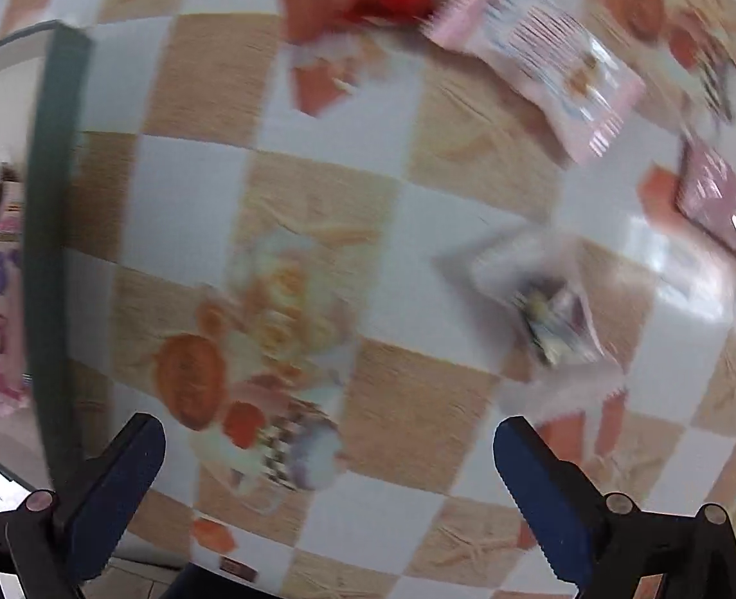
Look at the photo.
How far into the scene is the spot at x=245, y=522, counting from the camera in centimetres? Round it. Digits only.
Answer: 17
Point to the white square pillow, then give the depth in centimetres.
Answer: not in frame
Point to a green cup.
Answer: not visible
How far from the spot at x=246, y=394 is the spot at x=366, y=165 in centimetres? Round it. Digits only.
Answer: 10
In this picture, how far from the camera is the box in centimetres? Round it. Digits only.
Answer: 13
